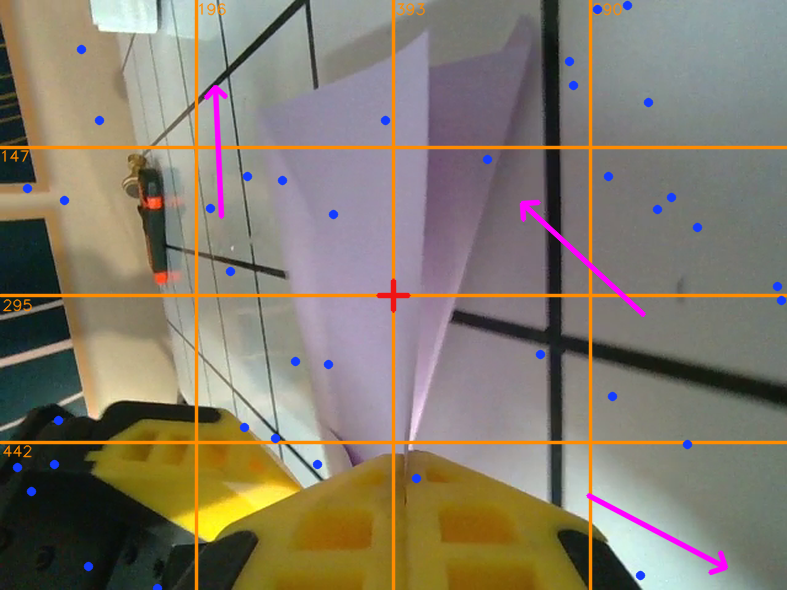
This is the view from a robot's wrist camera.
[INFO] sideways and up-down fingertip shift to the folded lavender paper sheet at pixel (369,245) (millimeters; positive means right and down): [-9, -24]
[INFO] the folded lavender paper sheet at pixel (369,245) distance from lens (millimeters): 140
